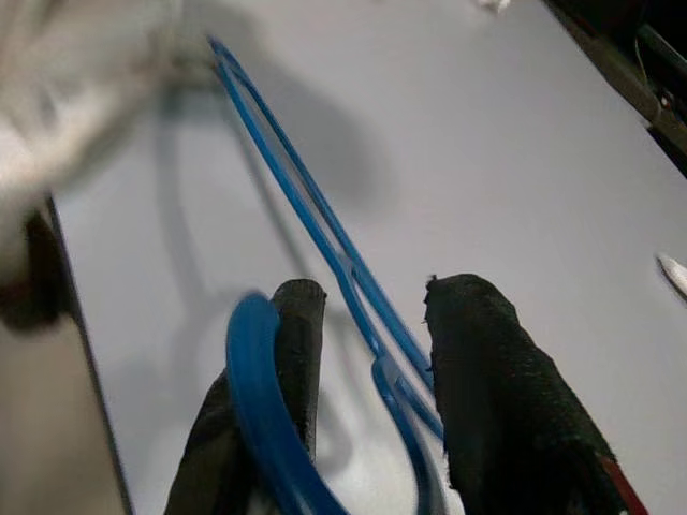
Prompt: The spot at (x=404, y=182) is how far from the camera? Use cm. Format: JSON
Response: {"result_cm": 27.0}

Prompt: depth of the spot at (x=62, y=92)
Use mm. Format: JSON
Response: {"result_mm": 181}

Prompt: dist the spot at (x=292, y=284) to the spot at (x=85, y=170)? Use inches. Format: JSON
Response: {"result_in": 4.7}

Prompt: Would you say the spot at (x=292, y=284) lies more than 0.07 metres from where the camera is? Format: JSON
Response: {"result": true}

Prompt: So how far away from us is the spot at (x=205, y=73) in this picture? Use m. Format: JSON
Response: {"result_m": 0.230}

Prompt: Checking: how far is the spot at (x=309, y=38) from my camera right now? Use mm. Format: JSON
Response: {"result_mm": 304}

